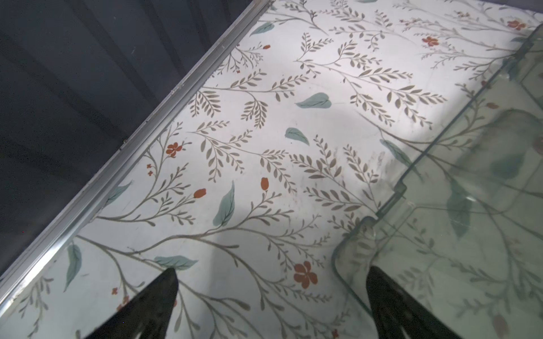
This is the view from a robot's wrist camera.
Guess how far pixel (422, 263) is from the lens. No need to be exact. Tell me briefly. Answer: 12 cm.
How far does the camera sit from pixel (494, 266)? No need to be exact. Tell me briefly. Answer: It's 12 cm away.
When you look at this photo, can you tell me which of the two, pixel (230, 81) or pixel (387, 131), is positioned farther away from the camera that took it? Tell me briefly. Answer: Pixel (230, 81) is further.
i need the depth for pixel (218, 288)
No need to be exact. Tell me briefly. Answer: Looks like 12 cm.
